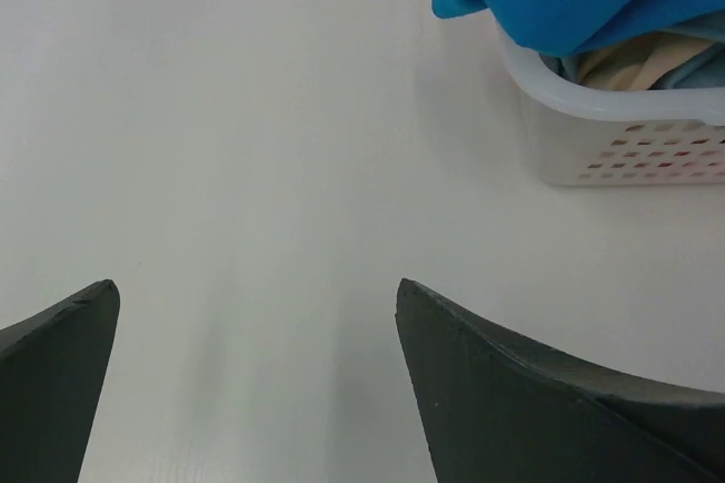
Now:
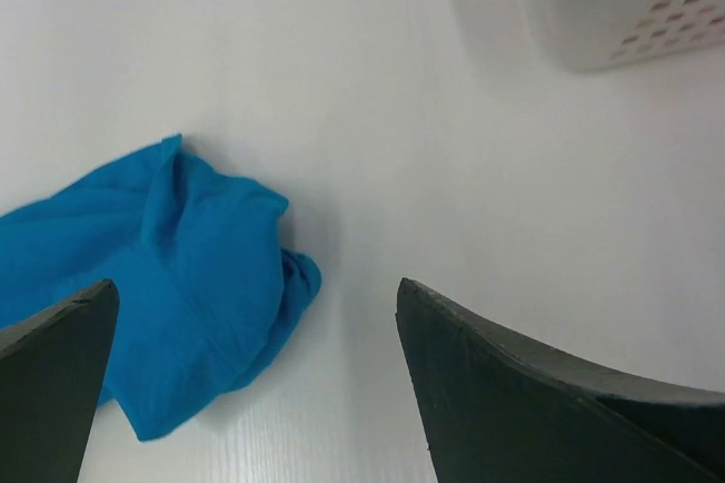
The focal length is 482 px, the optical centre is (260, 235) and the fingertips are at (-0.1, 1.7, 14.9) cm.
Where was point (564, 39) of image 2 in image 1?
[542, 155]
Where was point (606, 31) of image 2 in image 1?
[576, 155]
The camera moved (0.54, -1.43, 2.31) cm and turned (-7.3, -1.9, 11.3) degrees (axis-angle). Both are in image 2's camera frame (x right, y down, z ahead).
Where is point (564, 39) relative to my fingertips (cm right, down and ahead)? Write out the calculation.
Match in image 1: (542, 155)
Lens distortion: small
Without the rotation = (542, 155) rotated by (7.3, 1.9, -11.3) degrees = (546, 29)
Parallax in x = 546 - 564 = -18 px
Pixels from centre = 546 - 260 = 286 px
Depth = (focal length · move right - pixels from centre · move ahead) / parallax = (482 · 0.54 - 286 · 2.31) / (-18) = (260.28 - 660.66) / (-18) = -400.38 / (-18) = 22.2 cm
Right of the camera ≈ 14.2 cm
Down from the camera ≈ -9.2 cm
From the fingertips = (right, down, depth) - fingertips = (14.2, -9.2, 22.2) - (-0.1, 1.7, 14.9) = (14.3, -10.9, 7.3) cm
If I closed now, would that point be between the fingertips? no
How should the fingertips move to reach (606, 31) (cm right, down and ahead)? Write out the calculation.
Match in image 1: (576, 155)
Lens distortion: small
Without the rotation = (576, 155) rotated by (7.3, 1.9, -11.3) degrees = (583, 21)
Parallax in x = 583 - 606 = -23 px
Pixels from centre = 583 - 260 = 323 px
Depth = (focal length · move right - pixels from centre · move ahead) / parallax = (482 · 0.54 - 323 · 2.31) / (-23) = (260.28 - 746.13) / (-23) = -485.85 / (-23) = 21.1 cm
Right of the camera ≈ 15.4 cm
Down from the camera ≈ -9.1 cm
From the fingertips = (right, down, depth) - fingertips = (15.4, -9.1, 21.1) - (-0.1, 1.7, 14.9) = (15.5, -10.8, 6.2) cm
If I closed now, would that point be between the fingertips? no
